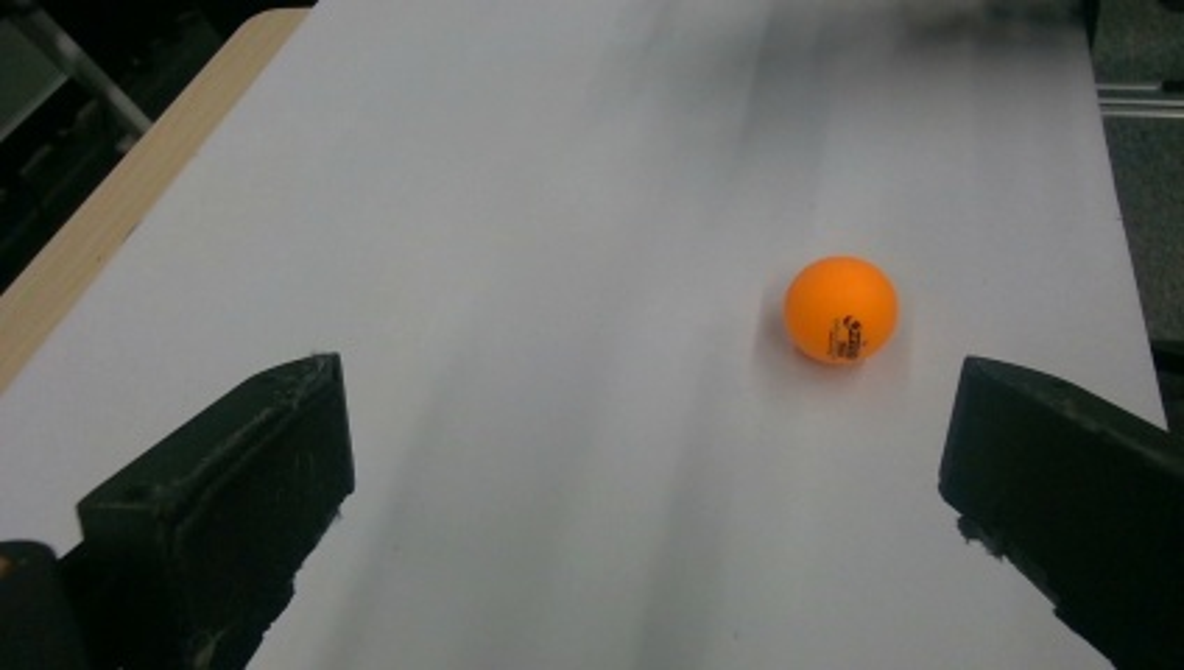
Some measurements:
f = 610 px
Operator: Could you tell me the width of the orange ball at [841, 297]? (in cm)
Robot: 3.7
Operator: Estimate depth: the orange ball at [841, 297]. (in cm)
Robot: 21.1
